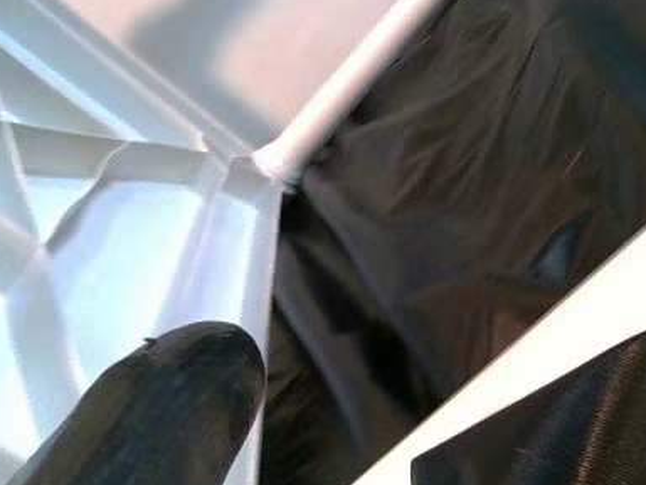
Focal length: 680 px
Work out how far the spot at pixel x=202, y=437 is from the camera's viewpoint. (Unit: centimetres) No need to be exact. Around 8 cm
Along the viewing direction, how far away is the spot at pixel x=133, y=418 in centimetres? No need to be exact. Around 7 cm
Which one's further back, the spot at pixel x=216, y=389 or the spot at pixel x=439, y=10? The spot at pixel x=439, y=10
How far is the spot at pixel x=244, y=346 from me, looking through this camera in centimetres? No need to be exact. Around 10 cm
